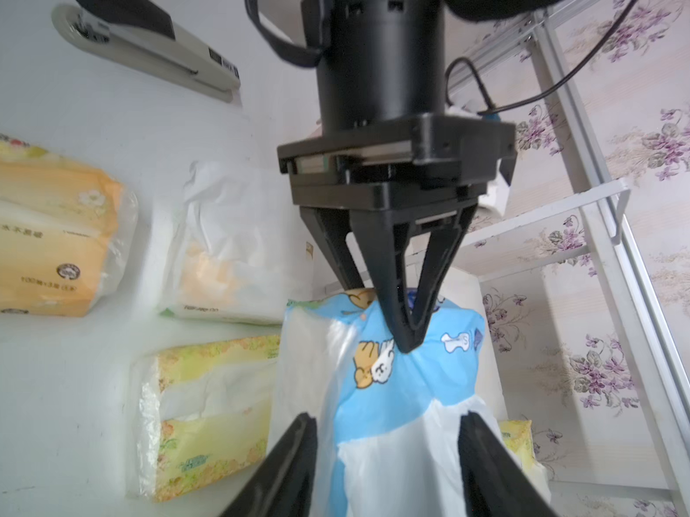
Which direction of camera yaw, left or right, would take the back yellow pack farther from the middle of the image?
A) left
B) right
B)
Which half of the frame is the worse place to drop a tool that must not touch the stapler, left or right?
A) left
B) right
A)
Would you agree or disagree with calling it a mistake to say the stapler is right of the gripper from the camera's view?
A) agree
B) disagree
A)
